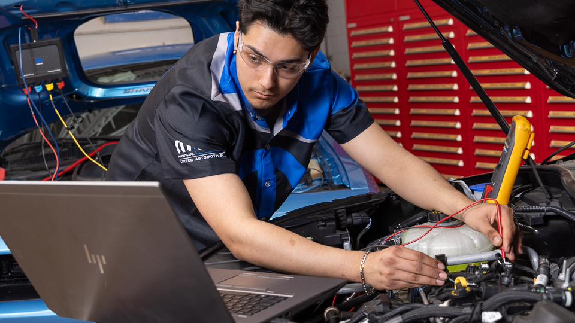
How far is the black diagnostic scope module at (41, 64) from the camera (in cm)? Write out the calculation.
Edges: (13, 65), (64, 56)
True span ≈ 21.1 cm
Span in the image = √((64 − 13)² + (65 − 56)²) = 52 px
Focal length ≈ 470 px
Depth = focal length × true span ÷ span in the image = 470 × 21.1 ÷ 52 = 190.7 cm
